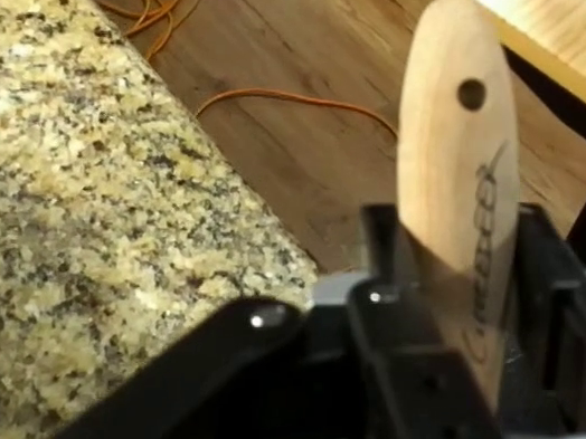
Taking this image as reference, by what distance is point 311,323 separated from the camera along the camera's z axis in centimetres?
12.8

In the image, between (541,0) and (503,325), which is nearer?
(503,325)

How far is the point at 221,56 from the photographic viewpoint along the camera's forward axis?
1.609m

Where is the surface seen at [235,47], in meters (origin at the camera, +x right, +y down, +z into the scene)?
(-0.115, -0.344, 1.624)

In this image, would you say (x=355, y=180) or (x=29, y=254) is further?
(x=355, y=180)

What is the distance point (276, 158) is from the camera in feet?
4.873

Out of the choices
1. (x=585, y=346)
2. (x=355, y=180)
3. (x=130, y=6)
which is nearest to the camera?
(x=585, y=346)

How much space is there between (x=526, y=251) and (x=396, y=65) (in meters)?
1.505

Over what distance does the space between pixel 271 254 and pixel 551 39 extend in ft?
0.644

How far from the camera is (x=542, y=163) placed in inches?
58.61

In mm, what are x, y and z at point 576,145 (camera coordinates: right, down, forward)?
(527, -138, 1509)

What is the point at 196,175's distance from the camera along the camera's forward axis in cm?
43.5

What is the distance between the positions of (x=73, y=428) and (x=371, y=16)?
1650 millimetres

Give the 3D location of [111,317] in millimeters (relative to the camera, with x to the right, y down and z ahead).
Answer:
(-86, 46, 393)

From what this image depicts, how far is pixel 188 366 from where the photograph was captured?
0.109m

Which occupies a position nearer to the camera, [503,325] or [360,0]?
[503,325]

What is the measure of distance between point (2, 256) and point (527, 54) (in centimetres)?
30.1

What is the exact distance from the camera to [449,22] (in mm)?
145

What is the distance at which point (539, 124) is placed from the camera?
1.535 m

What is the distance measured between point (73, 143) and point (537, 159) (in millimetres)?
1195

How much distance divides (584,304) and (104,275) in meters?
0.313

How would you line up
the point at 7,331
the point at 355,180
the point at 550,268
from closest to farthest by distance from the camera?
the point at 550,268, the point at 7,331, the point at 355,180

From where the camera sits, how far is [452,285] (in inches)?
5.95
